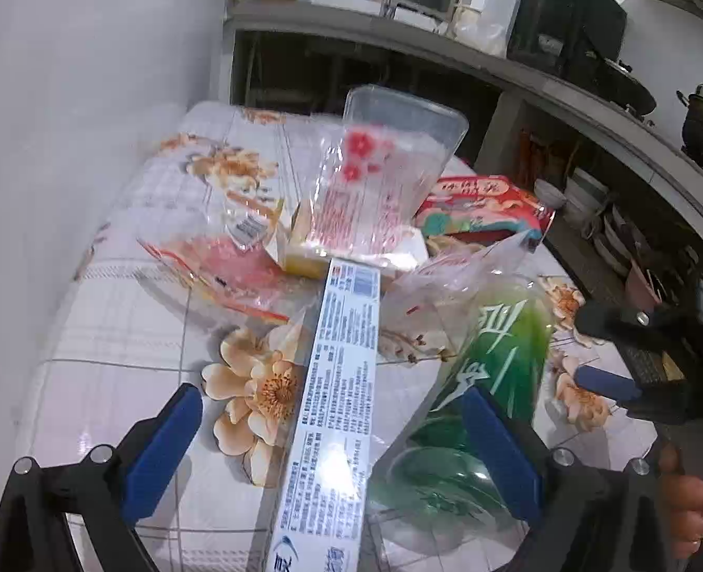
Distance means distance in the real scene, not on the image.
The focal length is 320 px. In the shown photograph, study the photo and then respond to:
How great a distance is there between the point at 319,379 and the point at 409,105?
0.681 ft

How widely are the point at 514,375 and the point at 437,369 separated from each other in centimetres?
6.9

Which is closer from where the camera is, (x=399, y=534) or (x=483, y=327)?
(x=399, y=534)

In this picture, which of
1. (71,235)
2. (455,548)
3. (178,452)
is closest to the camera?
(178,452)

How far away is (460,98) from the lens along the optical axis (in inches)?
51.01

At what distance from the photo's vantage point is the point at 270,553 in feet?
0.27

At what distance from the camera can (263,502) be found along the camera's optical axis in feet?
0.43

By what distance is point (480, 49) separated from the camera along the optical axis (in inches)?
34.82

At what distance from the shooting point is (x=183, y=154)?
358 millimetres

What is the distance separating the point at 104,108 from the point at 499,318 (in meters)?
0.41

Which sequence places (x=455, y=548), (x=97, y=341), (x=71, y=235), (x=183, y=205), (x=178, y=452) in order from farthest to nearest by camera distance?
(x=183, y=205) → (x=71, y=235) → (x=97, y=341) → (x=455, y=548) → (x=178, y=452)

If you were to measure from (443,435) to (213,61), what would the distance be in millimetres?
1040

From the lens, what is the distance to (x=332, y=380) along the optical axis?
0.14 m

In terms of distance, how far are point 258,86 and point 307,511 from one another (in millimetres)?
1577

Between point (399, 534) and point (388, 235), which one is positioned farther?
point (388, 235)

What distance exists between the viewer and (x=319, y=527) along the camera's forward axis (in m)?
0.10

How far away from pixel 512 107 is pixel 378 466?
3.802 ft

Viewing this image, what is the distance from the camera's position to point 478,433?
9.7 cm

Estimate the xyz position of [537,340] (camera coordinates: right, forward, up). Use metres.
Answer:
(0.115, 0.173, -0.032)

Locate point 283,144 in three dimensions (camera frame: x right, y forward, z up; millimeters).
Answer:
(-103, 463, 224)

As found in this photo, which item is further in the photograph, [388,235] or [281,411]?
[388,235]

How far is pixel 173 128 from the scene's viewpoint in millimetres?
425

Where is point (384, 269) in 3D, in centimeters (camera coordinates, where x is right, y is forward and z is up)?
(2.4, 23.8, 1.3)
